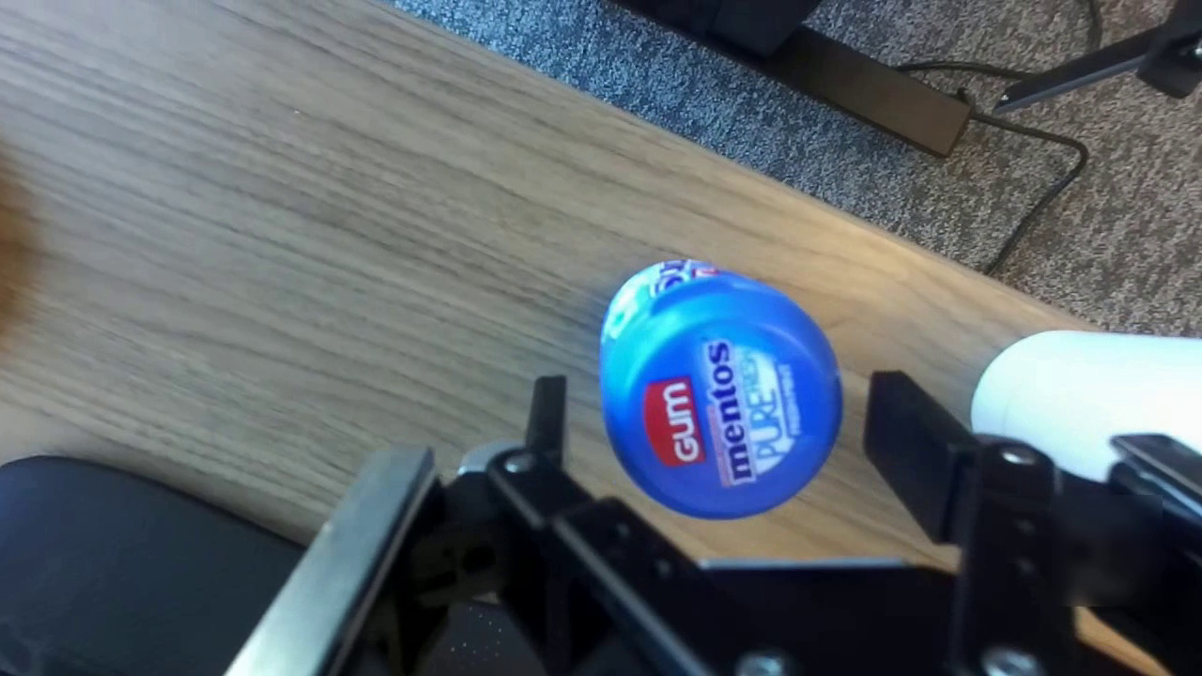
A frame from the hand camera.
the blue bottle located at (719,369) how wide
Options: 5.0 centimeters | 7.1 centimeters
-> 5.0 centimeters
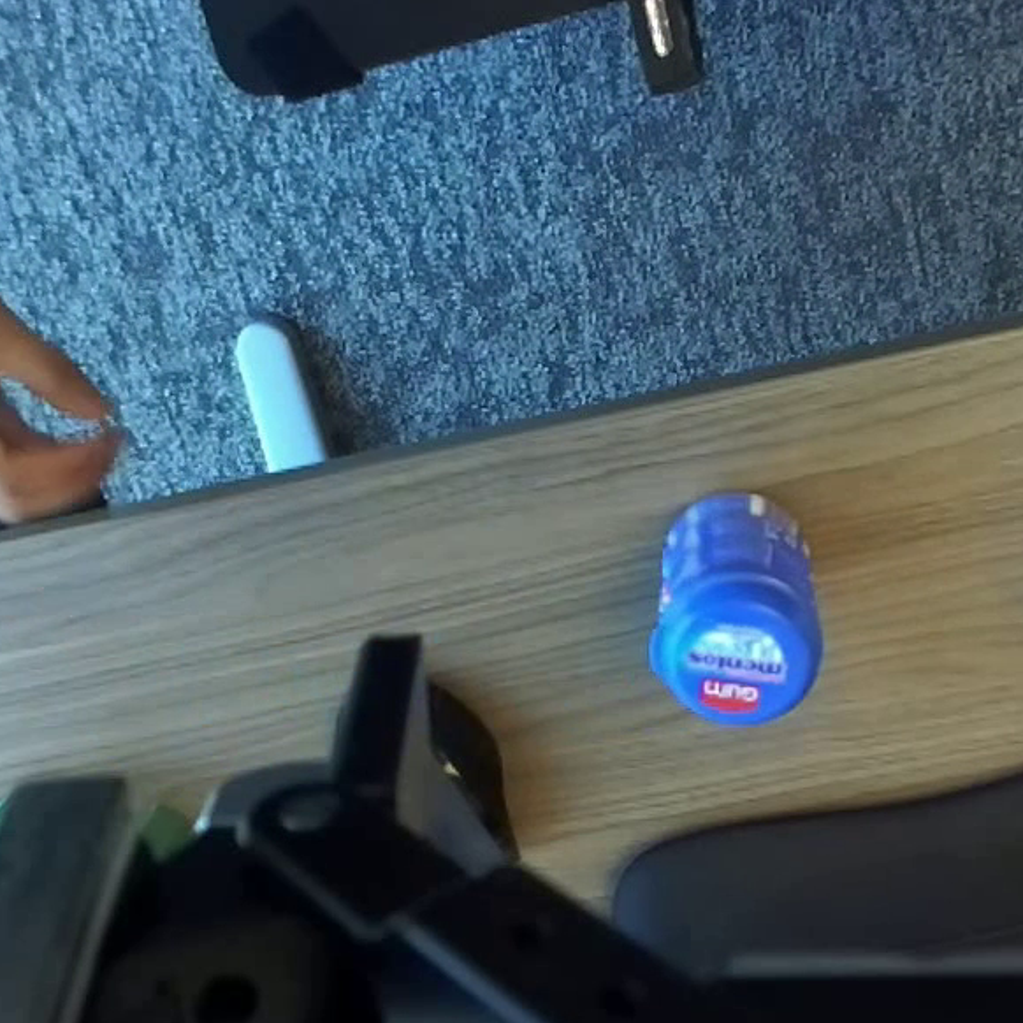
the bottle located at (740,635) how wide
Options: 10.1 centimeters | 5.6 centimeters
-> 5.6 centimeters
